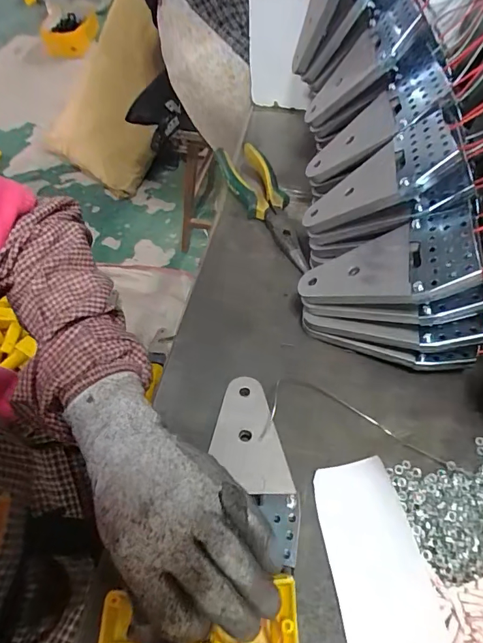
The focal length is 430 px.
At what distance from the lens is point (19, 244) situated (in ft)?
1.098

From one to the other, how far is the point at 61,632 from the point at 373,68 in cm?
57.3

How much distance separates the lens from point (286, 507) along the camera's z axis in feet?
0.942

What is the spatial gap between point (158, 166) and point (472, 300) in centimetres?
162.4

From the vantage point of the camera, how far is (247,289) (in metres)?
0.416

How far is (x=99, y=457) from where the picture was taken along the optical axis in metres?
0.284

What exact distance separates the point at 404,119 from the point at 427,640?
14.57 inches

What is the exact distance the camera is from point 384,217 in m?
0.345

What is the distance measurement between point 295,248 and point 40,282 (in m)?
0.233

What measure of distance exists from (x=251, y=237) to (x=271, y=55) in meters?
0.313

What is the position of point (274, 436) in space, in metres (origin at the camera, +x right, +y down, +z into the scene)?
(0.024, 0.085, 0.320)

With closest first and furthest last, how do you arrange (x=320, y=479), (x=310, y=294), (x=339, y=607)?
(x=339, y=607) → (x=320, y=479) → (x=310, y=294)

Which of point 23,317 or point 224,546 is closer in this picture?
point 224,546

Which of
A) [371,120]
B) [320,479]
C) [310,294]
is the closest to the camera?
[320,479]

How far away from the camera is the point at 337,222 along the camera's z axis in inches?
14.56

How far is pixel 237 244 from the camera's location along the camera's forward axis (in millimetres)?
452

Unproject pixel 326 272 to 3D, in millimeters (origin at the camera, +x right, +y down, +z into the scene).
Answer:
(70, -40, 354)

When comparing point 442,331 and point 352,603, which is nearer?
point 352,603

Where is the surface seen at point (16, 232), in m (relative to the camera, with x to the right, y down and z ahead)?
(-0.173, -0.068, 0.333)

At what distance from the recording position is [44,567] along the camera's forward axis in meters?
0.381

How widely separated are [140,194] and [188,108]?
70.9cm

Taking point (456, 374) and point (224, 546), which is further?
point (456, 374)

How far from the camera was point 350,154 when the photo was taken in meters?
0.396
